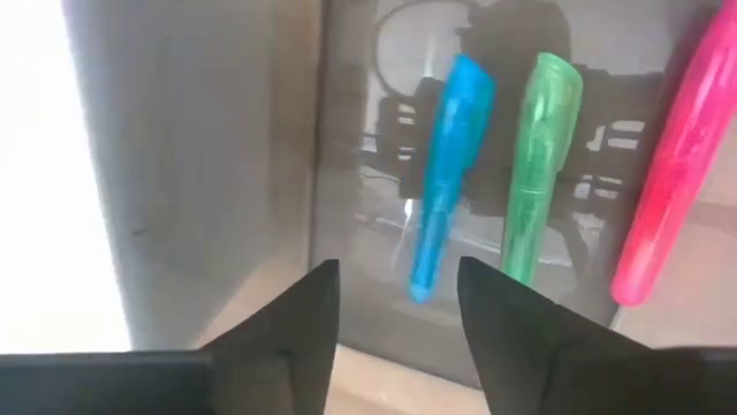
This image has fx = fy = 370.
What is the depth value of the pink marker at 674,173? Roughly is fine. approximately 10 centimetres
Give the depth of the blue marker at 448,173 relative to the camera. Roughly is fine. approximately 12 centimetres
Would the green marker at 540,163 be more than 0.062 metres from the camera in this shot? yep
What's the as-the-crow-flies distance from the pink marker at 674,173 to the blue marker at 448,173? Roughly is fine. approximately 6 centimetres
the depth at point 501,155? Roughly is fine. approximately 13 centimetres
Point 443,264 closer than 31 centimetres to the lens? yep
